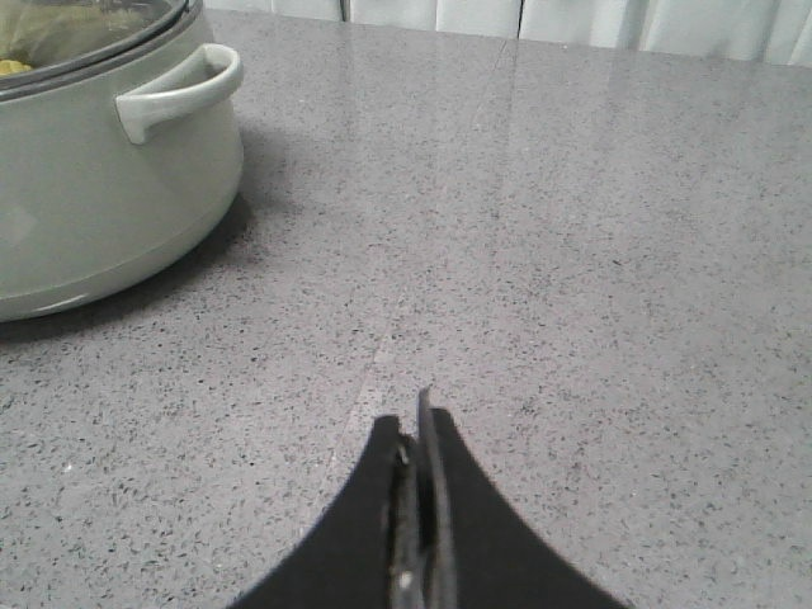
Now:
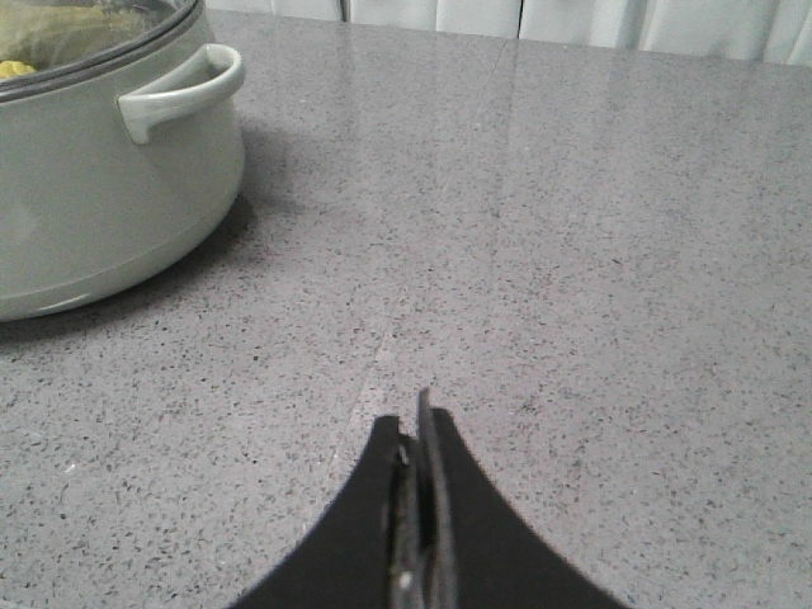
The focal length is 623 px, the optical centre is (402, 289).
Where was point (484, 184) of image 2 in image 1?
[483, 185]
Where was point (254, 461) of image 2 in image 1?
[251, 463]
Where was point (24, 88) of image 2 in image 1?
[22, 87]
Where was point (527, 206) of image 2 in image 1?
[526, 206]
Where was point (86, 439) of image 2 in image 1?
[83, 441]
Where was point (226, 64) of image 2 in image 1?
[224, 64]
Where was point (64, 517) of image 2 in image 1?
[60, 519]
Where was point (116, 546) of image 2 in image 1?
[112, 548]
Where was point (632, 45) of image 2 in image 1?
[632, 45]
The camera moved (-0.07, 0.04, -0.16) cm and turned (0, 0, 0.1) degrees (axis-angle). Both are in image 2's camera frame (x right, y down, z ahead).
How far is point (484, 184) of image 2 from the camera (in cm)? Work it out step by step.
Match in image 1: (483, 185)
Lens distortion: small
With the camera's turn undone = (483, 185) rotated by (0, 0, -0.1) degrees = (483, 185)
Disparity in x = 483 - 484 = -1 px, too small to triangulate
Estimated depth: about 46.2 cm
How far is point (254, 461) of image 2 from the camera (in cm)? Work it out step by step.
Match in image 1: (251, 463)
Lens distortion: small
With the camera's turn undone = (251, 463) rotated by (0, 0, -0.1) degrees = (251, 463)
Disparity in x = 251 - 254 = -3 px, too small to triangulate
Estimated depth: about 28.8 cm
